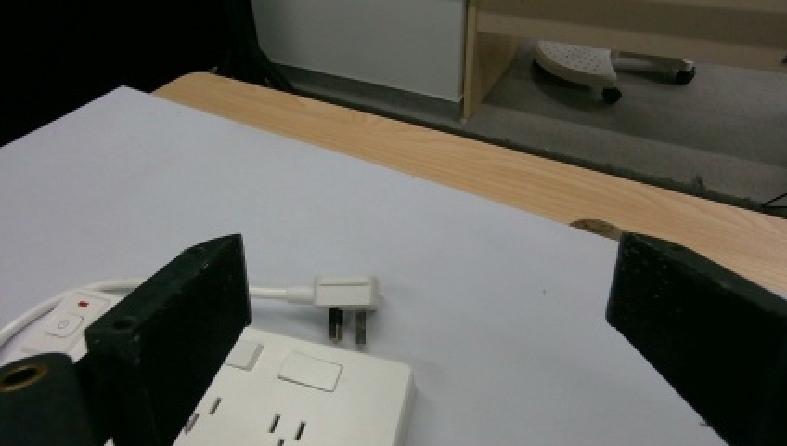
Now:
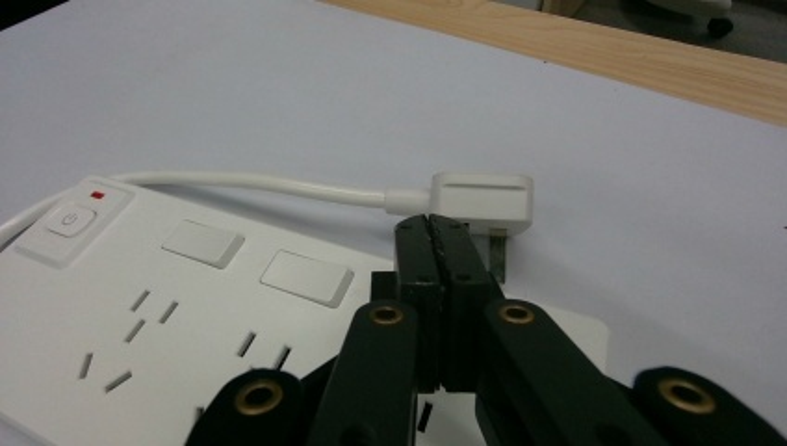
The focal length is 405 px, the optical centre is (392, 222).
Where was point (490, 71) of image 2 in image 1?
[375, 184]
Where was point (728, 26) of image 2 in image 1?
[617, 94]
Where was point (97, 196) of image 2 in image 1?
[83, 304]
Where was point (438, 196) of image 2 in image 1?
[316, 292]
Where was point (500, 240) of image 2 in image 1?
[362, 315]
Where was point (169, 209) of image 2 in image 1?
hidden
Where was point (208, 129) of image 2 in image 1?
[164, 240]
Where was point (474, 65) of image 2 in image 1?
[363, 180]
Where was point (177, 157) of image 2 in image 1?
[139, 264]
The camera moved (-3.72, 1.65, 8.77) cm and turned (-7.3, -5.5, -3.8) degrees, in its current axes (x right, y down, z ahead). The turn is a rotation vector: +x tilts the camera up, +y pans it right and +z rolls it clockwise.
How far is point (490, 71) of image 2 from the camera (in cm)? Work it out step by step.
In image 1: (375, 184)
Lens distortion: small
Without the rotation = (375, 184) rotated by (7.3, 5.5, 3.8) degrees = (418, 131)
Disparity in x = 418 − 490 = -72 px
Pixels from centre = 418 − 392 = 26 px
Depth = (focal length × move right − pixels from centre × move ahead) / disparity = (405 × (-3.72) − 26 × 8.77) / (-72) = (-1506.6 − 228.02) / (-72) = -1734.62 / (-72) = 24.1 cm
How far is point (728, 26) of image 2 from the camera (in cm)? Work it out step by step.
In image 1: (617, 94)
Lens distortion: small
Without the rotation = (617, 94) rotated by (7.3, 5.5, 3.8) degrees = (695, 43)
Disparity in x = 695 − 728 = -33 px
Pixels from centre = 695 − 392 = 303 px
Depth = (focal length × move right − pixels from centre × move ahead) / disparity = (405 × (-3.72) − 303 × 8.77) / (-33) = (-1506.6 − 2657.31) / (-33) = -4163.91 / (-33) = 126.2 cm
